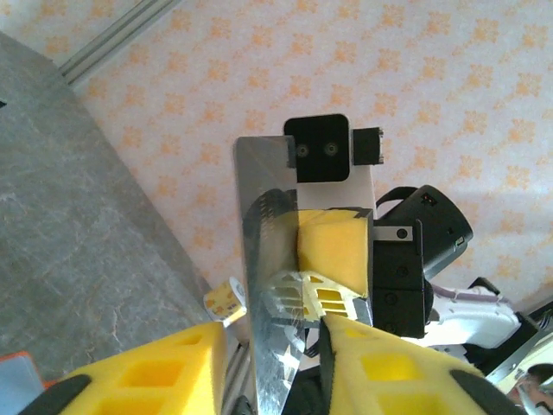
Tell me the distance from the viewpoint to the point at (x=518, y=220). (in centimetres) Estimated at 69.8 cm.
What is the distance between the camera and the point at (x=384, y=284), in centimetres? It's roughly 18.8 cm from the lens.
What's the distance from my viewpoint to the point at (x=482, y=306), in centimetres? 39.6 cm.
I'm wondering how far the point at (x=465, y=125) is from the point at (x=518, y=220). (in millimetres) My estimate is 224 mm.
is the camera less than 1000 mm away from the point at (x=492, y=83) Yes.
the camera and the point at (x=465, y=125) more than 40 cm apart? Yes.
